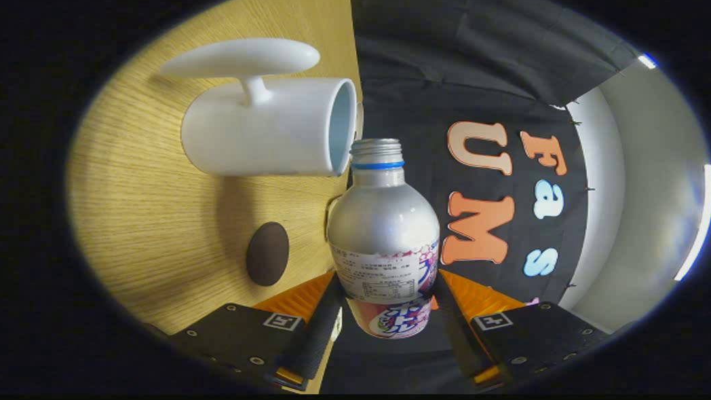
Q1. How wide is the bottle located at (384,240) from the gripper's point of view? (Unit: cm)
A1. 5.9 centimeters

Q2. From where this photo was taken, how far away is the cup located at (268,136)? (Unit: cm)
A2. 8.8 centimeters

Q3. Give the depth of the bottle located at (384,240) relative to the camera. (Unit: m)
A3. 0.099 meters

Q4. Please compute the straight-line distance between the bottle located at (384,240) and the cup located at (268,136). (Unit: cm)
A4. 7.6 centimeters

